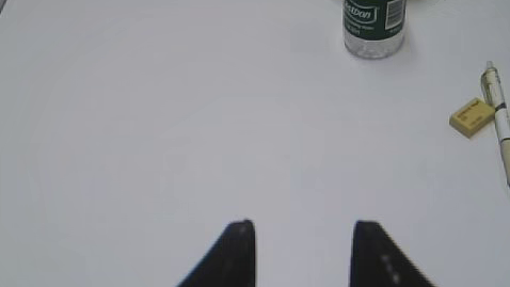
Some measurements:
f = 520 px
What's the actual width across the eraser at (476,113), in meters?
0.022 m, roughly.
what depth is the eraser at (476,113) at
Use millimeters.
I'd say 436 mm.
